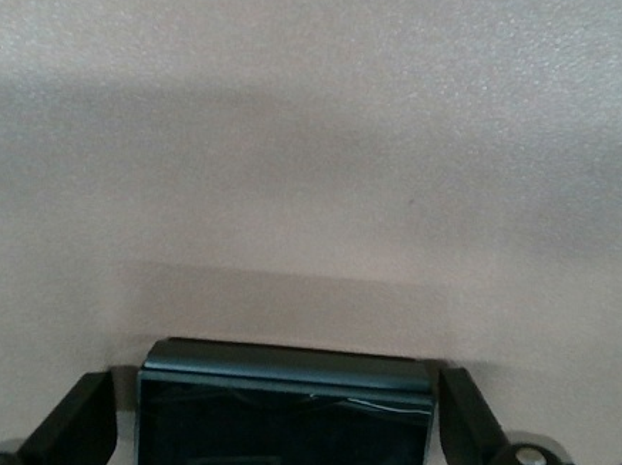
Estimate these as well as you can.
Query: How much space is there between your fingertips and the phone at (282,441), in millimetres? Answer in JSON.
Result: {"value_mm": 32}
